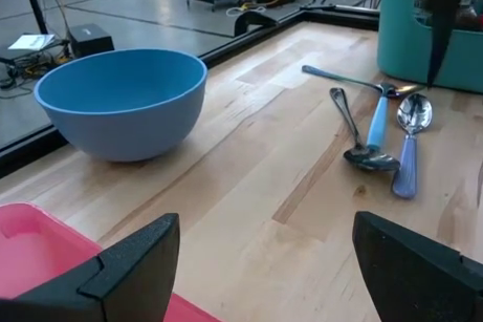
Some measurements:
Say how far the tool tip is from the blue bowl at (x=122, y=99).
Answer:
0.309 m
